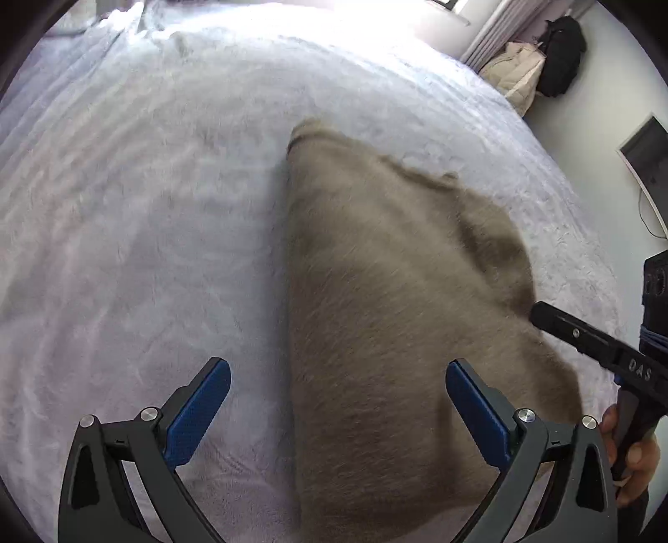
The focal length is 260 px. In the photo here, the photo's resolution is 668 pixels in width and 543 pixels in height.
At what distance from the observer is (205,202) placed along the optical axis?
0.16 metres

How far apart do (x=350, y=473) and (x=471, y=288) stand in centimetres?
11.5

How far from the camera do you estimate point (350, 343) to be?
104 mm

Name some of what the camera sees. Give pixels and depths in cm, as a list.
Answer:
- pale lilac embossed blanket (145,209): 14.5 cm
- olive-brown knitted sweater (384,301): 11.2 cm

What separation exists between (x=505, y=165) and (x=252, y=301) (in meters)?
0.42

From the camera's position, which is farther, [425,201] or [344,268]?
[425,201]

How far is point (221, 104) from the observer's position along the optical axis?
20.6 centimetres

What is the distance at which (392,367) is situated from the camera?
0.10 m

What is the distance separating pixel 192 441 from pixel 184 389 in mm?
21

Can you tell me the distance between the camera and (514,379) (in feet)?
0.36

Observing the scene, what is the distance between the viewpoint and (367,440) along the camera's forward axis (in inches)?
3.35

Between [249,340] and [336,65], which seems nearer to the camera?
[249,340]

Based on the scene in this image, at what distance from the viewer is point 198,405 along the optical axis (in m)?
0.08

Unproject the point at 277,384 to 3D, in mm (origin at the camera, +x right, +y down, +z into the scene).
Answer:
(-31, 55, 130)

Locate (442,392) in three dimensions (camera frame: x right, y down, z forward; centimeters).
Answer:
(4.7, 4.8, 9.9)

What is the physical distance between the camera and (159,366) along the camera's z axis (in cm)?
11.3

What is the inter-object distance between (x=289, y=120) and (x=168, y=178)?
0.428ft

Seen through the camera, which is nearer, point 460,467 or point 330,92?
point 460,467
